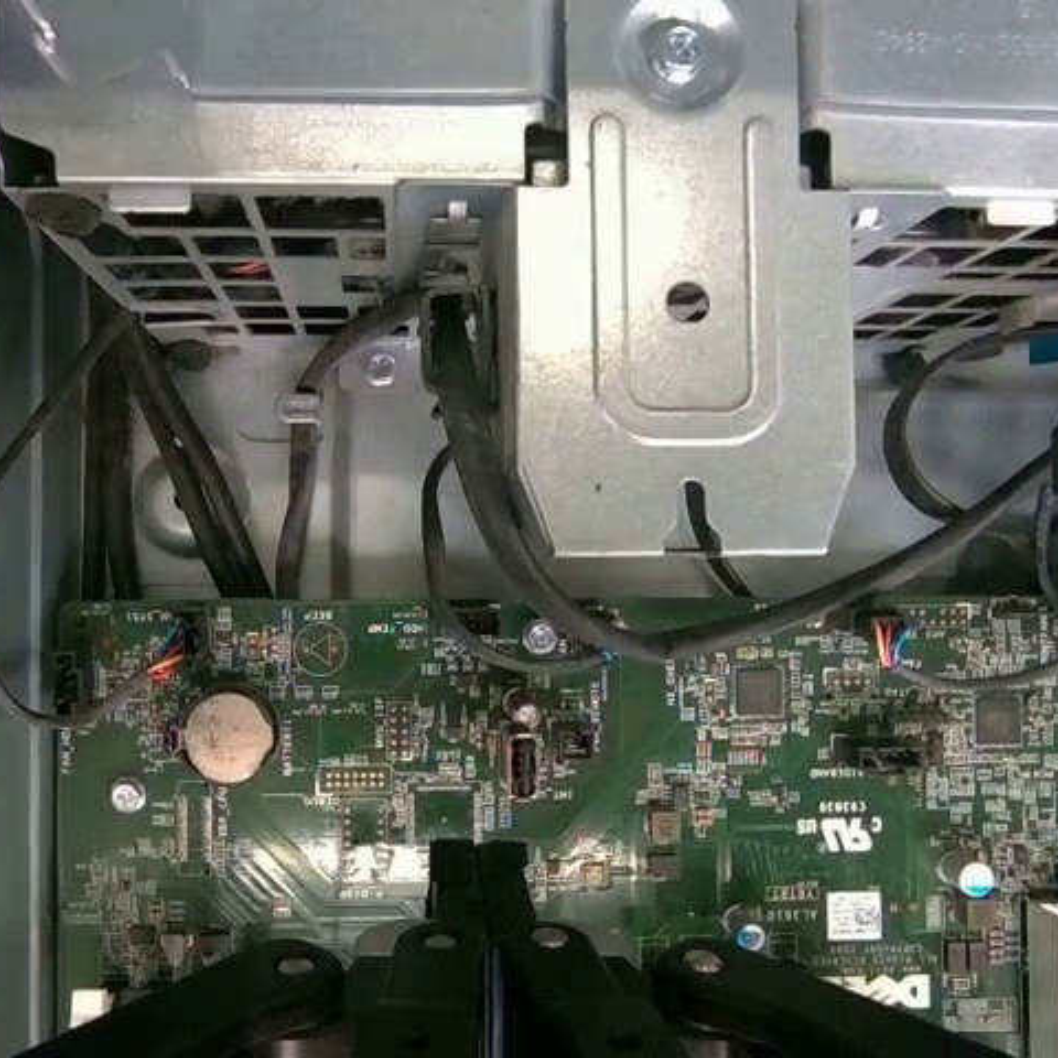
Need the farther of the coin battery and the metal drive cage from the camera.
the coin battery

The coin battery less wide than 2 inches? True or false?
true

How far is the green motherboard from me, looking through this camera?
about 8.0 inches

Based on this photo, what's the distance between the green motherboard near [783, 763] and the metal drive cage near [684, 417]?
about 4.6 inches

